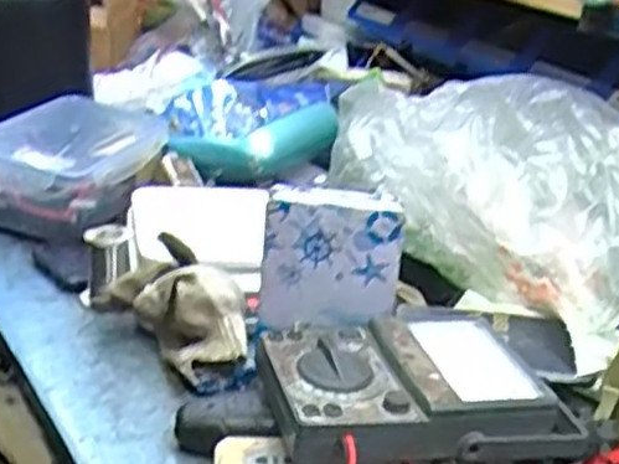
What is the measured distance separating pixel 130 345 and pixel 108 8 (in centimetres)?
70.8

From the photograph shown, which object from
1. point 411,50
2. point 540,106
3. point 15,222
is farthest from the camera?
point 411,50

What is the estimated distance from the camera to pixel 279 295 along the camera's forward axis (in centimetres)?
63.9

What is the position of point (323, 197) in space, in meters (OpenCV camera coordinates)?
(0.010, -0.024, 0.615)

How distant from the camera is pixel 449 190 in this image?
0.682m

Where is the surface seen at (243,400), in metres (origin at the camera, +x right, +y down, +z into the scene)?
(-0.044, 0.112, 0.585)

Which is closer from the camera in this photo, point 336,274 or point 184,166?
point 336,274

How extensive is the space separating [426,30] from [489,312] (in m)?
0.592

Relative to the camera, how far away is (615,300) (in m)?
0.645

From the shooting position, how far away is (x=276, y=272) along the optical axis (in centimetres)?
63.0

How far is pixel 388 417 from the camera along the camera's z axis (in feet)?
1.658

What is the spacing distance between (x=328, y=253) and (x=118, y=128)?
1.366 feet

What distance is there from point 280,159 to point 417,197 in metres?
0.291

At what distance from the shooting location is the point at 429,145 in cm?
69.3

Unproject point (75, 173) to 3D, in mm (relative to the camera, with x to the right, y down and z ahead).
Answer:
(-217, -55, 821)

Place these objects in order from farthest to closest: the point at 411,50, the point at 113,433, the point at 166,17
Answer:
the point at 166,17
the point at 411,50
the point at 113,433

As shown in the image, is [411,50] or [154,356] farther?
[411,50]

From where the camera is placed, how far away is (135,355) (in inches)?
26.91

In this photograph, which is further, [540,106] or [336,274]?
[540,106]

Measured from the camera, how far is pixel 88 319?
2.384 feet

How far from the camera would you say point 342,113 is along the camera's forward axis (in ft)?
2.835

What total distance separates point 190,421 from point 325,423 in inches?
4.92

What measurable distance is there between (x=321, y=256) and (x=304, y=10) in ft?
2.798
